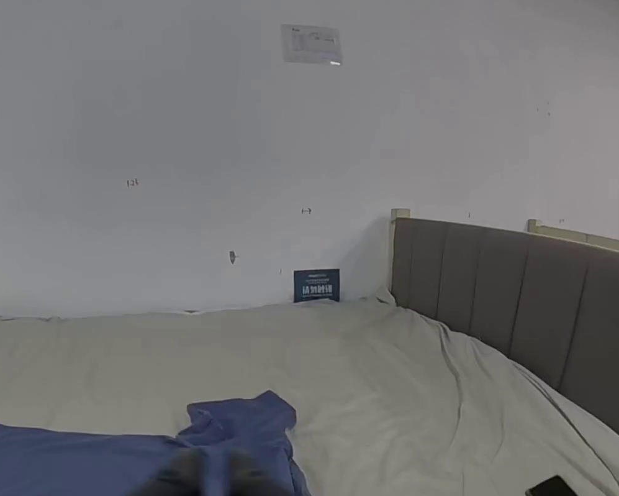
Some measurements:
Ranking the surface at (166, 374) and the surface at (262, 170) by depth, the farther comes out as the surface at (262, 170).
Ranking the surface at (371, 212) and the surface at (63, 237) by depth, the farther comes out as the surface at (371, 212).
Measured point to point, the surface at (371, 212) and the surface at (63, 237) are 1.146 metres apart.
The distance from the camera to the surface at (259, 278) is 1.255 metres.
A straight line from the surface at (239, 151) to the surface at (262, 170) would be 0.103 metres long.
